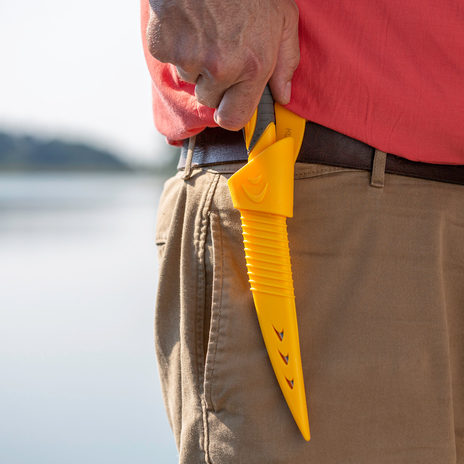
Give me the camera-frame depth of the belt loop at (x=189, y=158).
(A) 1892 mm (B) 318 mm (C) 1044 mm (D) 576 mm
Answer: (D)
